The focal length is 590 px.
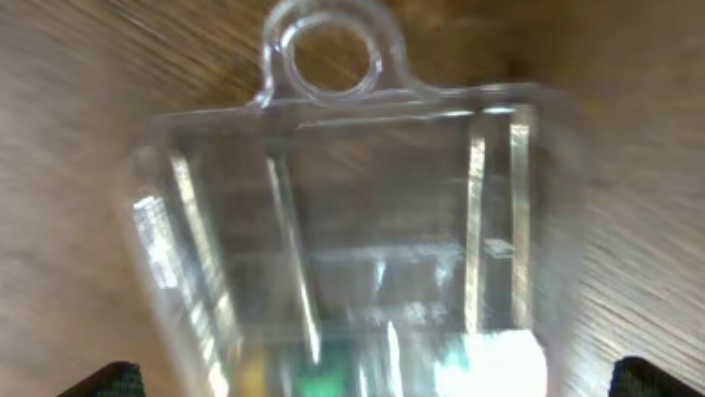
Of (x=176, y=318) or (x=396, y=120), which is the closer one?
(x=396, y=120)

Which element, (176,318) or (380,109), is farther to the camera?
(176,318)

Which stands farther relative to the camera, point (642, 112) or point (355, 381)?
point (355, 381)

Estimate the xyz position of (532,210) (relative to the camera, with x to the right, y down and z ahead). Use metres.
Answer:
(0.034, 0.002, 0.109)

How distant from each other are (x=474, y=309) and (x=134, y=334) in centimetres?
7.4

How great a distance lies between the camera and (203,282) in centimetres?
12.2

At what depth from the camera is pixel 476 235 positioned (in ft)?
0.369

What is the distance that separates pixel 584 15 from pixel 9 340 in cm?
13.8

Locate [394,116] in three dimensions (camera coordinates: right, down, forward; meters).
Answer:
(0.008, -0.015, 0.103)

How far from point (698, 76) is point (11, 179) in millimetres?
127

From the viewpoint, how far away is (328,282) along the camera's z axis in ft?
0.392

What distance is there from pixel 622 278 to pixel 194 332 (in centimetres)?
9.0

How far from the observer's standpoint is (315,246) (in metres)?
0.116

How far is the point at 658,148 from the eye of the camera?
101 millimetres

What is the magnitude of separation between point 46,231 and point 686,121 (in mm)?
124

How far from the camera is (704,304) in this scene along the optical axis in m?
0.116

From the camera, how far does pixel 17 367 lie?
14.1cm

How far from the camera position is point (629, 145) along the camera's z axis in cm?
10.2

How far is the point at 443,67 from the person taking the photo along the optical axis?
0.322 ft

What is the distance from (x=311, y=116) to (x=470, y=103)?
28 mm

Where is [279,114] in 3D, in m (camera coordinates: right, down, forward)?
(-0.013, -0.015, 0.105)
